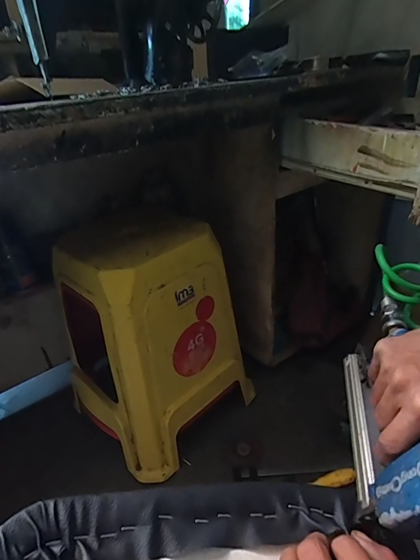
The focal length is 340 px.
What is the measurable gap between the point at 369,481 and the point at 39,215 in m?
0.805

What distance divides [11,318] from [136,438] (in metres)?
0.451

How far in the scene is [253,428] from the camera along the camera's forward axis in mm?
823

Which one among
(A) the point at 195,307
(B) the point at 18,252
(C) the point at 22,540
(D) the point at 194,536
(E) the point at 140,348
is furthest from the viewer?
(B) the point at 18,252

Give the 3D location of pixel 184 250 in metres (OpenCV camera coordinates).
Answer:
(-0.046, -0.053, 0.622)

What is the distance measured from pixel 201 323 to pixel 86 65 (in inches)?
32.51

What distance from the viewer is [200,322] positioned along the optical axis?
69.0cm

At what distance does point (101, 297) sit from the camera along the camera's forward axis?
0.578 m

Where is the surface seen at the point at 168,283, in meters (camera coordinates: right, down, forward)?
(-0.074, 0.006, 0.607)

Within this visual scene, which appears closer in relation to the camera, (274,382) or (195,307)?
(195,307)

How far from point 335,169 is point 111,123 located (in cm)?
36.2

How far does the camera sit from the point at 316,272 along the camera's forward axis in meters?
1.076

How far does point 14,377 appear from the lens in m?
0.922

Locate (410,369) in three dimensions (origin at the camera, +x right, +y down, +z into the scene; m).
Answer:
(0.164, 0.074, 0.285)

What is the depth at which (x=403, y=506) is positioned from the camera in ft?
0.825

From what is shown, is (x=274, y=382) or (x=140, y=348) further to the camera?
(x=274, y=382)

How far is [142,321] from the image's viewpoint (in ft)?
1.927

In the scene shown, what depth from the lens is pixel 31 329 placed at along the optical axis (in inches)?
35.49

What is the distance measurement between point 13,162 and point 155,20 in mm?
391

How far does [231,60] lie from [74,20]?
0.509 meters

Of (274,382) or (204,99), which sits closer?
(204,99)

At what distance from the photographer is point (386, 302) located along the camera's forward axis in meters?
0.413

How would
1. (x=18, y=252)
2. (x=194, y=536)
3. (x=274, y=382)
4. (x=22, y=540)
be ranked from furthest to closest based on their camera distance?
1. (x=274, y=382)
2. (x=18, y=252)
3. (x=194, y=536)
4. (x=22, y=540)
